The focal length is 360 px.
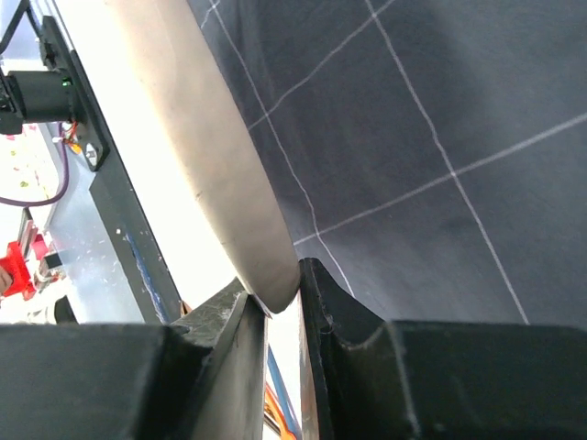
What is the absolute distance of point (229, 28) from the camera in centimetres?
24.6

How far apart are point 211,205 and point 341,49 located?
0.479ft

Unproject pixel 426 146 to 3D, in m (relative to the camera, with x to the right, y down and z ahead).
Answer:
(0.066, -0.035, 0.175)

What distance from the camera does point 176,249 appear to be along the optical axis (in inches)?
15.55

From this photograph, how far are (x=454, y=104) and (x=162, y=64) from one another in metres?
0.135

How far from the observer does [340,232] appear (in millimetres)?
227

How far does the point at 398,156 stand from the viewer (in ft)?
0.611

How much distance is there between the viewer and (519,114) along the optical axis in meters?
0.146

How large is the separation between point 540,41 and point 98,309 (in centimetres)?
75.9

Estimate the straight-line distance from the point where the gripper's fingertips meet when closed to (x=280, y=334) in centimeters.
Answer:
17.2

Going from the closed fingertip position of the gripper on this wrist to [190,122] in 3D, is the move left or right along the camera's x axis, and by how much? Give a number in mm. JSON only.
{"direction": "left", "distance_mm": 20}

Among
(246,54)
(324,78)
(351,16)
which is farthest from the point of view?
(246,54)

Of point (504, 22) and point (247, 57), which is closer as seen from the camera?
point (504, 22)

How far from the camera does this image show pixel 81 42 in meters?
0.421

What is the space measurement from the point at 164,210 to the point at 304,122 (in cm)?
22.7

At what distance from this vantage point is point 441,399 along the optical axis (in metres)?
0.029

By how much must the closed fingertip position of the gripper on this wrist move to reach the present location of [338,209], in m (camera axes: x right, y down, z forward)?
(0.032, -0.023, 0.073)

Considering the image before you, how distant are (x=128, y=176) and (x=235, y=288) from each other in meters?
0.386

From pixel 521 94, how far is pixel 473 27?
0.112ft

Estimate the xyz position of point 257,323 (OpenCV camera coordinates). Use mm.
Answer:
(-7, 23, 77)

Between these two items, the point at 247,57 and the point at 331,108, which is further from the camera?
the point at 247,57

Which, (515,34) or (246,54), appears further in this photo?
(246,54)

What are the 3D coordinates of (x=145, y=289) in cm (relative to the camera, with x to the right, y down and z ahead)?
(-19.7, 9.7, 48.3)

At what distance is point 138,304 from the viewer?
521mm

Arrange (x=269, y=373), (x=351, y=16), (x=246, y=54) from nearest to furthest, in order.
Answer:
(x=351, y=16) → (x=246, y=54) → (x=269, y=373)

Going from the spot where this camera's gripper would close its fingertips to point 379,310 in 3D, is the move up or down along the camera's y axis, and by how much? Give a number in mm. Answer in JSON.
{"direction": "down", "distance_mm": 39}

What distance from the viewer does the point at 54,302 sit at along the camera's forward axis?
1066mm
